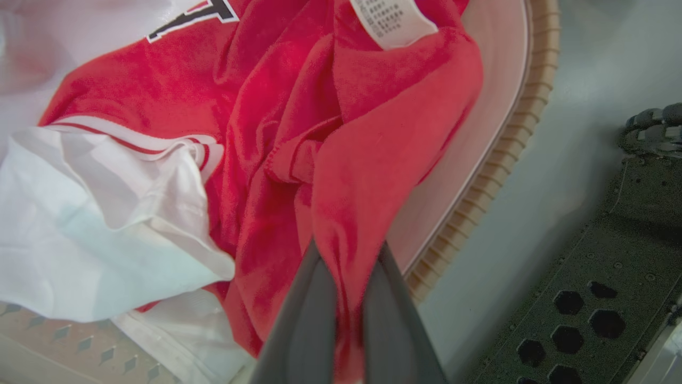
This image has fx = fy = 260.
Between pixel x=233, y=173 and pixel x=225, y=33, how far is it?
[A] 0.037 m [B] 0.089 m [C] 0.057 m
B
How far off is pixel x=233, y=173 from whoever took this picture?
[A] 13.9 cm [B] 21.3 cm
A
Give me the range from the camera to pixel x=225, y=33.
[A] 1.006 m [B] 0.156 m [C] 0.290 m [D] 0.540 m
B
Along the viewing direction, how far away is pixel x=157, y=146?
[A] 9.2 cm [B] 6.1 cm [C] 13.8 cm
C
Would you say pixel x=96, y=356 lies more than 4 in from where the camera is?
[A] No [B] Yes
B
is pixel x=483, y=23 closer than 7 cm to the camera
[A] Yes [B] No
B
